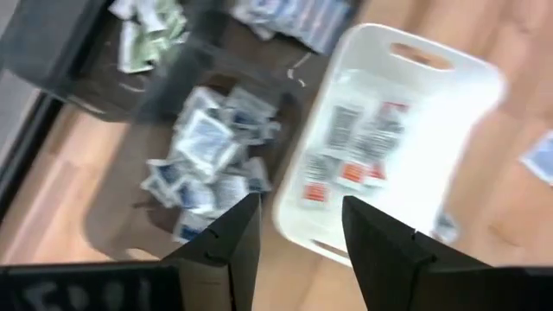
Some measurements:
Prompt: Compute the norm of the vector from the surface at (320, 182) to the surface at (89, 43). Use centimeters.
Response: 31.2 cm

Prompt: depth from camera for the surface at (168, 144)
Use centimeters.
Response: 31.5 cm

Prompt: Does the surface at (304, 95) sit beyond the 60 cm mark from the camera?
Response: no

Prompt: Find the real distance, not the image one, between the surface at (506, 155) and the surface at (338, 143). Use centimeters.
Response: 18.4 cm

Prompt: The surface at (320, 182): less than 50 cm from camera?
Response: yes

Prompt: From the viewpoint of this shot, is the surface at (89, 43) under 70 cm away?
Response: yes

